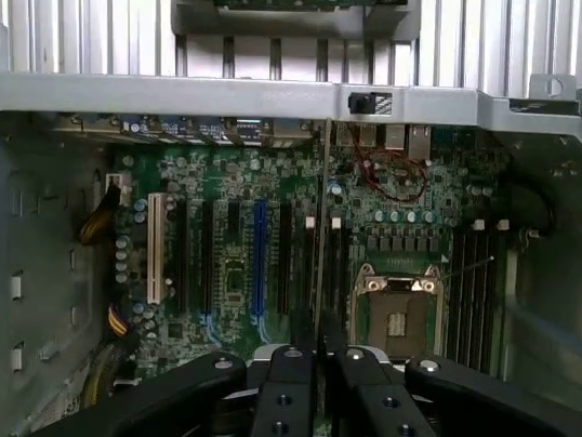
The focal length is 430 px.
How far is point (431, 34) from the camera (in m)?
0.36
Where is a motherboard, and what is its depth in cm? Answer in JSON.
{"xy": [238, 235], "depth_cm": 34.8}
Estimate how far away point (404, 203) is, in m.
0.35
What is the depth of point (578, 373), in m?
0.28
